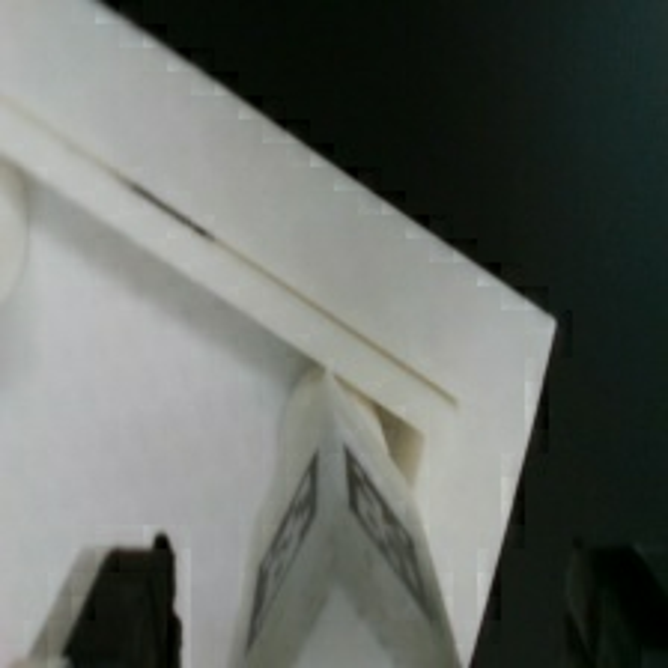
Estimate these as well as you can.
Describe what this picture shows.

A close view of a white, grooved board corner on a dark surface, with a pale angular piece bearing black-and-white patterned markers near the corner and dark gripper parts at the bottom edge.

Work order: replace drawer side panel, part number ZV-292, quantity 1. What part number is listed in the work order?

The part number listed is ZV-292.

Tell me how far into the scene pixel (624,335) sits, measured from the camera. [inches]

6.1

What is the depth value of pixel (189,317) in inches?

5.7

Check whether the distance from the camera to the spot @ (359,523) is below 7 inches. Reply YES or NO.

YES

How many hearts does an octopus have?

Three

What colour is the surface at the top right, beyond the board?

Very dark, almost black

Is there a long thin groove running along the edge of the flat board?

Yes, a thin groove runs along near the board's edge.

How far are pixel (621,284) and the spot @ (359,523) from each other in inches?

4.7

